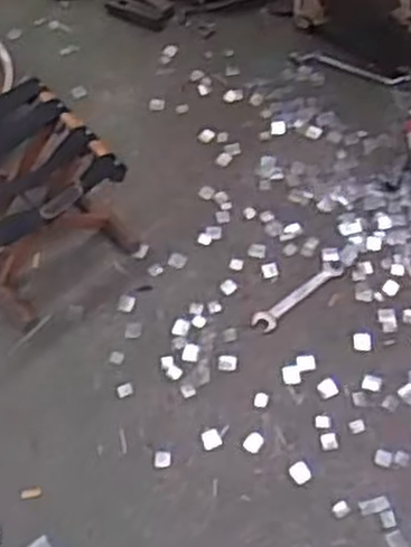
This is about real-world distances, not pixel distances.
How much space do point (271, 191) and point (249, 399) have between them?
0.443 m

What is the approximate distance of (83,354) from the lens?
5.273ft

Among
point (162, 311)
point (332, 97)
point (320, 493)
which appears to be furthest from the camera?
point (332, 97)

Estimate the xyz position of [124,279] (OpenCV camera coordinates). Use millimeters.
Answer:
(-152, 8, 1687)

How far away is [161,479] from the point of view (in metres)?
1.490

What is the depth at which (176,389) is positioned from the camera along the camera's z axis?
156.9 cm

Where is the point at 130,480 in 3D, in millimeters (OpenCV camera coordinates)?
(-121, 331, 1491)

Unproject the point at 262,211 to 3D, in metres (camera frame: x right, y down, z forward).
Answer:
(0.114, -0.123, 1.752)

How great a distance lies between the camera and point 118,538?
143.9 centimetres

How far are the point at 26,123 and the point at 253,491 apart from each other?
75.0 centimetres

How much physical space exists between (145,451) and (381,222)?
0.630 m

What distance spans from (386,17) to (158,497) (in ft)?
3.428

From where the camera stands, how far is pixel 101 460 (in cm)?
151.1

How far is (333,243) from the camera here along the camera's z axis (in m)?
1.707

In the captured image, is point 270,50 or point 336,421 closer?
point 336,421

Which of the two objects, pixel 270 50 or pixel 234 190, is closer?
pixel 234 190

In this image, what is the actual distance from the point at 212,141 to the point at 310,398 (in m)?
0.594

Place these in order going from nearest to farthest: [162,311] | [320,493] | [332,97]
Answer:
[320,493]
[162,311]
[332,97]

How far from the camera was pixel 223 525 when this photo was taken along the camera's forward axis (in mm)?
1444

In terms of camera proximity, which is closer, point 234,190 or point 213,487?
point 213,487

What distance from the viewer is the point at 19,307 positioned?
5.408ft

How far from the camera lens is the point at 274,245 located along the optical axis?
171.0 cm

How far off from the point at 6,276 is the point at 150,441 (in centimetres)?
43.6
